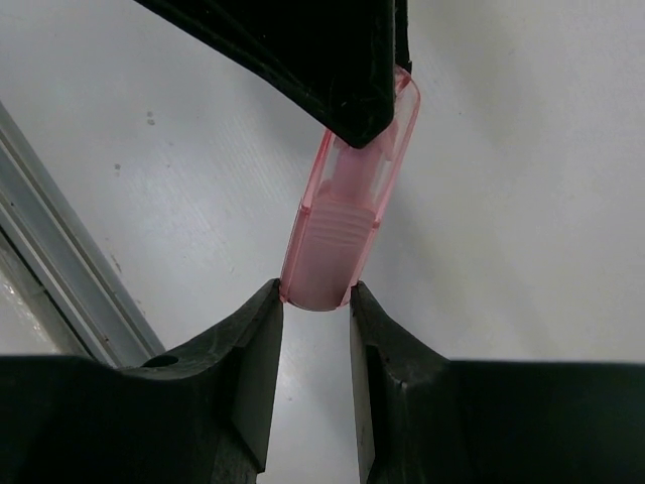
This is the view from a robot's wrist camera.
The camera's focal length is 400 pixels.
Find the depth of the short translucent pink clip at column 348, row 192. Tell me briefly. The camera is 11.8cm from the short translucent pink clip at column 348, row 192.
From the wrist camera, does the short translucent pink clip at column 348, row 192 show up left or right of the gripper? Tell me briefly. Right, I think.
